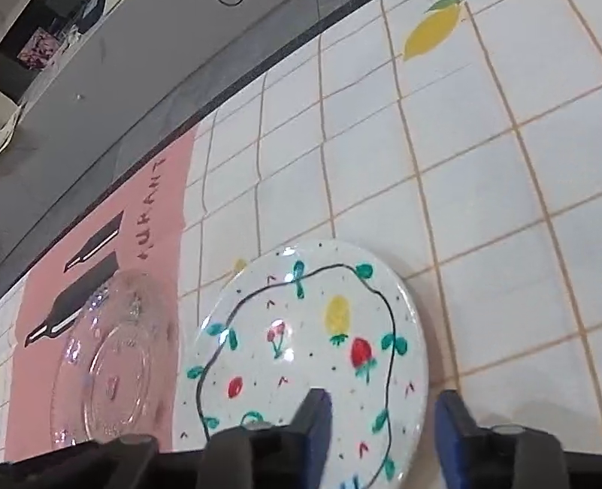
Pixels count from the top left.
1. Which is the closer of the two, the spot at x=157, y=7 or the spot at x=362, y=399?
The spot at x=362, y=399, I think.
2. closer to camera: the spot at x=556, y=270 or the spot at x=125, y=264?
That would be the spot at x=556, y=270.
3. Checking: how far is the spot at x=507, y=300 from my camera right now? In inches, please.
The spot at x=507, y=300 sits about 7.5 inches away.
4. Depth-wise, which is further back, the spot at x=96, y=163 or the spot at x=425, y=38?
That's the spot at x=96, y=163.
